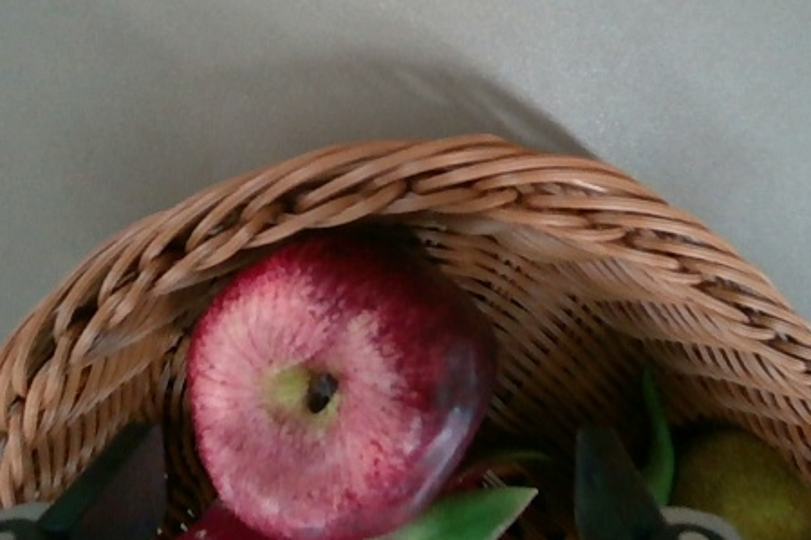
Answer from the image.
[request] Would you mind estimating how wide the apple at (342, 363) is (centimetres)?
[reply] 6.6 cm
[request] Work out how far the apple at (342, 363) is from the camera's viewpoint. Use centimetres.
[reply] 15.0 cm
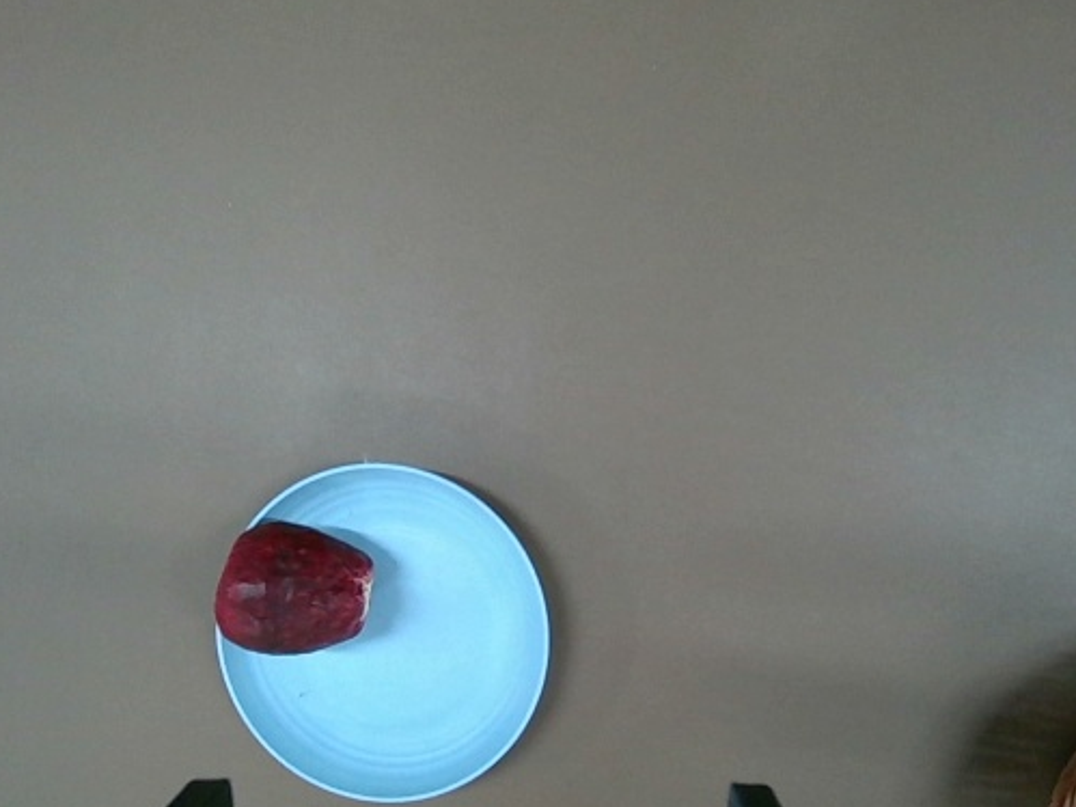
[request] Would you mind estimating how wide the dark red apple at (294, 592) is (centimetres)?
[reply] 7.9 cm
[request] Work out how far the light blue plate is from the camera's viewpoint. Use centimetres.
[reply] 50.4 cm
